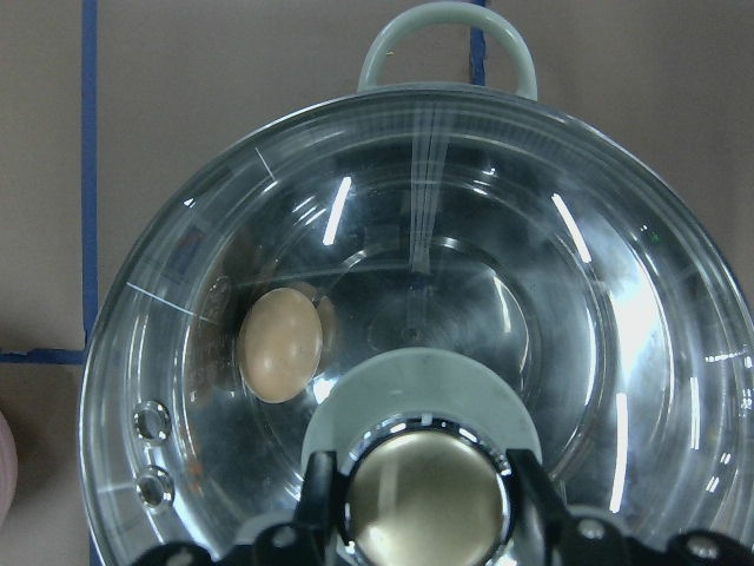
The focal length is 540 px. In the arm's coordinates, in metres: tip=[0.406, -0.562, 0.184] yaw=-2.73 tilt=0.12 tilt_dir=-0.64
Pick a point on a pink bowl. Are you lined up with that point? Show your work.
Pink bowl: pixel (8, 465)
Going straight down, the gripper lands at: (420, 484)
Gap right in the image ≈ -0.240 m
Gap up in the image ≈ -0.043 m (measured parallel to the ground, though from here the point appears above the landing spot)
Image right, in the arm's axes = (cos(yaw), sin(yaw)) = (cos(-2.73), sin(-2.73)) = (-0.916, -0.400)
Image up, in the arm's axes = (-sin(yaw), cos(yaw)) = (0.400, -0.916)
Move = gap right × image right + gap up × image up = -0.240 × (-0.916, -0.400) + (-0.043) × (0.400, -0.916) = (0.203, 0.135) m
New position = tip + move = (0.406, -0.562) + (0.203, 0.135) = (0.609, -0.427) m
Distance to move = √(0.203² + 0.135²) = 0.244 m
Lined up (within 0.02 m)? 0.244 ≥ 0.02, so no
